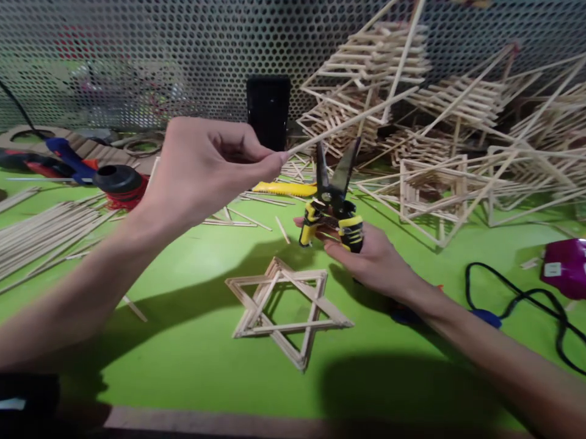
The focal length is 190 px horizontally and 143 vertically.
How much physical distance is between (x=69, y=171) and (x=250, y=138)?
40.3 centimetres

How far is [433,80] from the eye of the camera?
0.317 m

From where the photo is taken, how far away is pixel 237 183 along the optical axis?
0.122 metres

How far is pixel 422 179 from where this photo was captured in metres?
0.370

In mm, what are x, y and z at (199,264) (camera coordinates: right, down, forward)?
(-138, 88, 264)

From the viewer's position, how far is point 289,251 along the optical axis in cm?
29.6

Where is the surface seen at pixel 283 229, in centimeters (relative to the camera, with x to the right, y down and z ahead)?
(-1.7, 2.2, 31.3)

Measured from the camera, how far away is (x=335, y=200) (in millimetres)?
186

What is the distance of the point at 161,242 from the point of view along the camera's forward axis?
113 mm

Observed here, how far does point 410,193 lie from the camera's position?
36.5cm

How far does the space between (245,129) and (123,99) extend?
679 mm

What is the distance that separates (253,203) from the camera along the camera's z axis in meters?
0.339

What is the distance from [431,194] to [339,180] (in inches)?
12.58

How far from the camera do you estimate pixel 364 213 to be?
35.7 cm

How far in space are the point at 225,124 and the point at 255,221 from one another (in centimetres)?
21.8

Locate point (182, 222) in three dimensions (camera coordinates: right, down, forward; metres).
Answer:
(-0.068, 0.003, 0.109)
